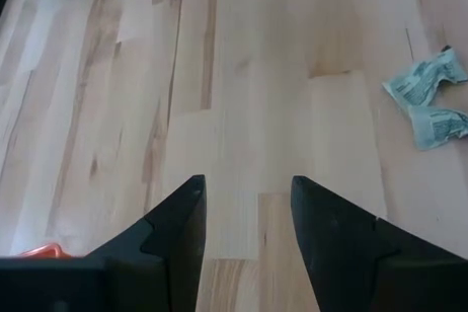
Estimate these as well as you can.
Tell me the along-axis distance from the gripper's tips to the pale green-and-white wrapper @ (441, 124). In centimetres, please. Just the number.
10.1
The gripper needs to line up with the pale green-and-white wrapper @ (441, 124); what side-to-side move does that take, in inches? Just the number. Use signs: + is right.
5.2
